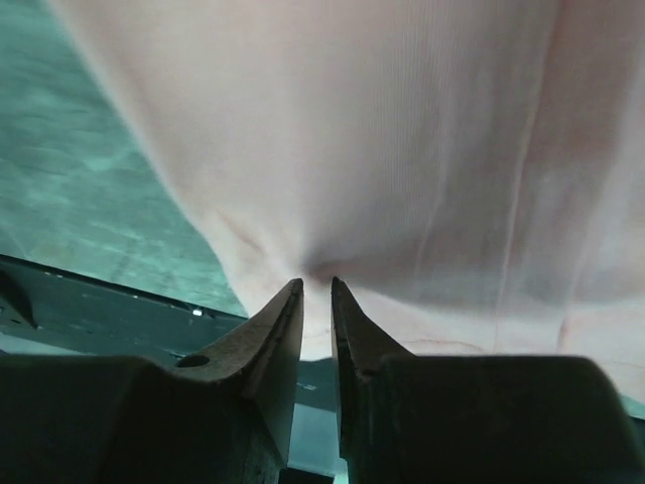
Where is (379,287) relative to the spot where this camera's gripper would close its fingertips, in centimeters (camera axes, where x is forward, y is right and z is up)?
(0.7, 2.5, 0.0)

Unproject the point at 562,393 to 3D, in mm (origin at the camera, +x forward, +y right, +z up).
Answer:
(32, 19, -12)

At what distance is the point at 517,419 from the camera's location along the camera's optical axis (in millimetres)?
31

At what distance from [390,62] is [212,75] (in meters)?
0.04

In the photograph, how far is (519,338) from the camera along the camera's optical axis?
0.546ft

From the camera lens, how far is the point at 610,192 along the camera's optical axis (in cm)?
10.1

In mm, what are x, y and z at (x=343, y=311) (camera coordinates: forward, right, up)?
(109, 3, -20)

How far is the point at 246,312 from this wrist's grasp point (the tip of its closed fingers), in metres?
0.07

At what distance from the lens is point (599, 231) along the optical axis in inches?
4.44

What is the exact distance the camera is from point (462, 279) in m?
0.14

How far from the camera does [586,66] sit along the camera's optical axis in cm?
7.8

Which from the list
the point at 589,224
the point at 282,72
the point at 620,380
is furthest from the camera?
the point at 620,380

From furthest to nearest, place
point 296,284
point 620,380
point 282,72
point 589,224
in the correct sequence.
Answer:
point 620,380, point 296,284, point 589,224, point 282,72

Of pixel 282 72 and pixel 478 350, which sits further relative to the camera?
pixel 478 350

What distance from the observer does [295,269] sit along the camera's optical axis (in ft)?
0.51

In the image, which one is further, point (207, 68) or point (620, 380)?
point (620, 380)

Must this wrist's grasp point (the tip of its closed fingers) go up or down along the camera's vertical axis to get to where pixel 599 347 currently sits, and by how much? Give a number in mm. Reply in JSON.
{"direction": "down", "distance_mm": 26}

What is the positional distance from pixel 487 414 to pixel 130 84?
4.34 inches

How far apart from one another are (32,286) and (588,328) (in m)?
0.28

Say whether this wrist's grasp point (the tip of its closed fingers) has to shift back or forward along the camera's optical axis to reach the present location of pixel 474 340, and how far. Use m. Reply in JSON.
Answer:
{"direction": "forward", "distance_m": 0.027}

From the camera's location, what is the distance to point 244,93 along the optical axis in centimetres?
9.8

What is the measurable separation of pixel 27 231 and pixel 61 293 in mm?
61

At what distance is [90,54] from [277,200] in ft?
0.20

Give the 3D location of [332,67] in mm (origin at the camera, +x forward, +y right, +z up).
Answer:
(88, 0, 39)

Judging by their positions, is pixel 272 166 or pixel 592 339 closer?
pixel 272 166

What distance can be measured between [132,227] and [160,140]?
57 millimetres

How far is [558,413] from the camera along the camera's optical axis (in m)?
0.03
